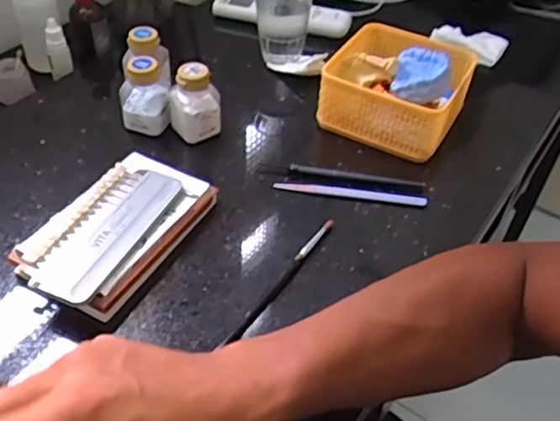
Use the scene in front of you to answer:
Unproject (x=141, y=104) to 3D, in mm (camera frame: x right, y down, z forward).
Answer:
(-137, -105, 592)

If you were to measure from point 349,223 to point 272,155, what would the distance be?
11.4cm

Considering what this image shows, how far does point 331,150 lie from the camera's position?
616 mm

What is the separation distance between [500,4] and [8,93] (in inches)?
27.48

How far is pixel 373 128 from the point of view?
1.972ft

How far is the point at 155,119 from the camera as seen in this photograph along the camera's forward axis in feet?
1.95

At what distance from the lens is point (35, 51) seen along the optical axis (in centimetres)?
70.2

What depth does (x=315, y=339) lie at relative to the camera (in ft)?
1.19

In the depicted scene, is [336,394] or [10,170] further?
[10,170]

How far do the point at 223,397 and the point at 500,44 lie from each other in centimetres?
64.9

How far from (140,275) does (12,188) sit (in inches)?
6.76

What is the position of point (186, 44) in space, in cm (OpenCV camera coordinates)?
(-13.0, -23.1, 83.1)

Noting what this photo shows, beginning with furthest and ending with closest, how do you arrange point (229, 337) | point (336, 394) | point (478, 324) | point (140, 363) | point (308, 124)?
point (308, 124)
point (229, 337)
point (478, 324)
point (336, 394)
point (140, 363)

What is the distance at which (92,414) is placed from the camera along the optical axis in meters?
0.28

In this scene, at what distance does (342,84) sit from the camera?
0.59 m

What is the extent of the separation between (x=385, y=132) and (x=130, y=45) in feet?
0.91

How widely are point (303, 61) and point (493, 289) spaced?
39.8cm

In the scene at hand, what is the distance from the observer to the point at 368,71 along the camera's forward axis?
24.74 inches

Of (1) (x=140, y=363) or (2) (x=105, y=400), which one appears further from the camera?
(1) (x=140, y=363)

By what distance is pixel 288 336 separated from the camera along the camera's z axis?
375 mm

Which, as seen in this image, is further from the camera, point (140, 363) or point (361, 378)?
point (361, 378)

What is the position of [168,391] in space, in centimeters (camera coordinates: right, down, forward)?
(-5.7, 9.3, 30.9)

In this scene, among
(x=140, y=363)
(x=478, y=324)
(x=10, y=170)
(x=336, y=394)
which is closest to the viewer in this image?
(x=140, y=363)
